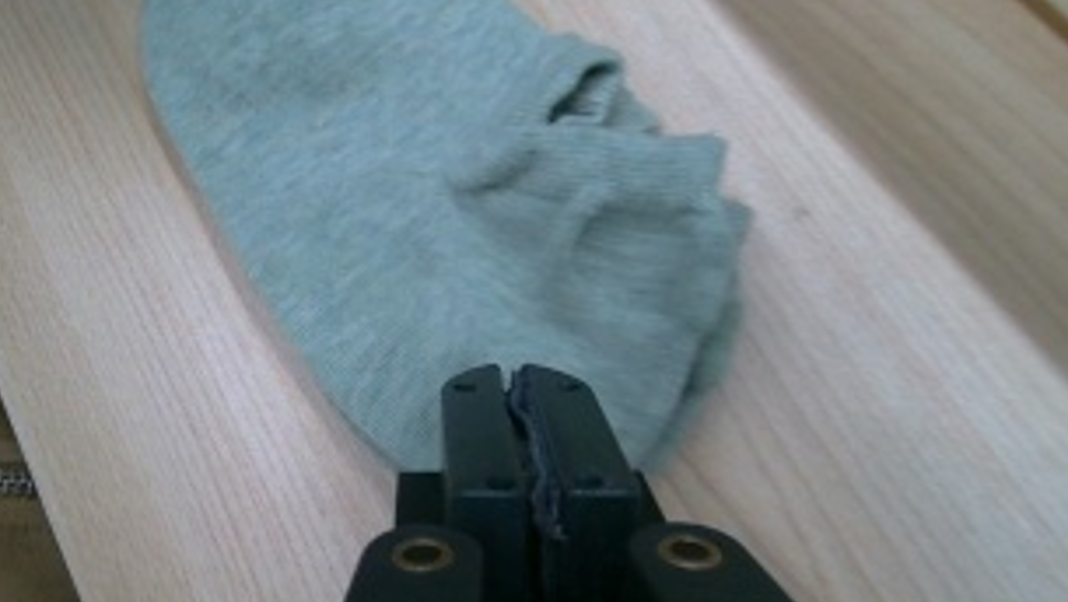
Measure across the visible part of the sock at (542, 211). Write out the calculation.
Physical size: about 11.0 cm
Endpoints: (208, 211), (744, 211)
Apparent size = 744 - 208 = 536 px
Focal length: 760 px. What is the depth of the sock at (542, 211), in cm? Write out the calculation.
Distance from the camera = focal length * physical size / apparent size = 760 * 11.0 / 536 = 15.6 cm
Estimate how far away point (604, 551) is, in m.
0.067
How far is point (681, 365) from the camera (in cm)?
13.7
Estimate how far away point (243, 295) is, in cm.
16.3
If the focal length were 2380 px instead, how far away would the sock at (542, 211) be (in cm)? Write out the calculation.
Distance from the camera = focal length * physical size / apparent size = 2380 * 11.0 / 536 = 48.8 cm
